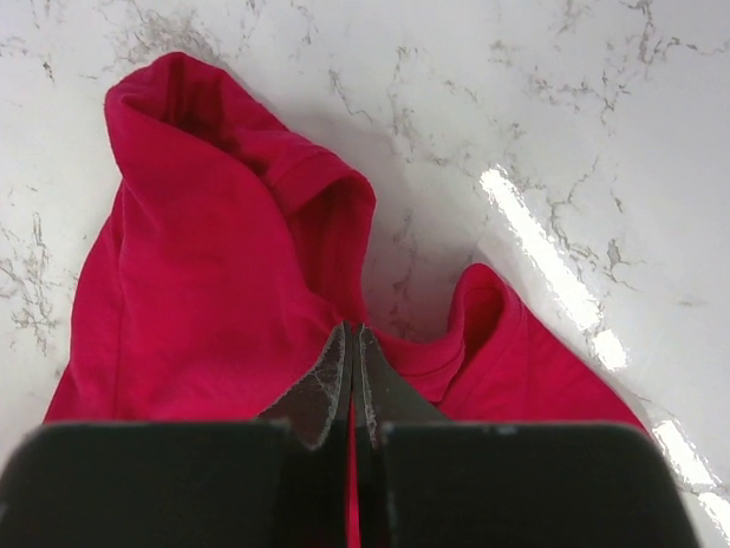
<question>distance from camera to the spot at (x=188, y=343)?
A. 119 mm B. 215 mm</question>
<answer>B.</answer>
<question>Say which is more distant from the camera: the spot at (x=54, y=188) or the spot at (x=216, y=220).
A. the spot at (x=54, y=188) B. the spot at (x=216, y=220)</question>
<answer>A.</answer>
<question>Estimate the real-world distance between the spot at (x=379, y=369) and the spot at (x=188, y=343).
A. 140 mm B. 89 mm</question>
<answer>A.</answer>
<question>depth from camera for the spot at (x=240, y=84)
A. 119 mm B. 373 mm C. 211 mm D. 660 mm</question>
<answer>C.</answer>
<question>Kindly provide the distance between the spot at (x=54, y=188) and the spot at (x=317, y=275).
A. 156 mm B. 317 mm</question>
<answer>A.</answer>
